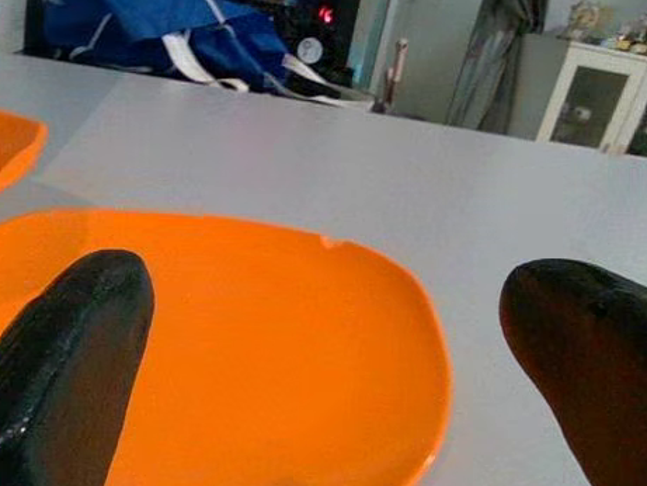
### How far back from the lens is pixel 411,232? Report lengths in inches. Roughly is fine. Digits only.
16

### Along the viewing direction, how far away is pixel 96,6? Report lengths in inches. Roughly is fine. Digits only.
31

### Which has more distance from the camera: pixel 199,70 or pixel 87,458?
pixel 199,70

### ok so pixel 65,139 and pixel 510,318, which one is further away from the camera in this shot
pixel 65,139

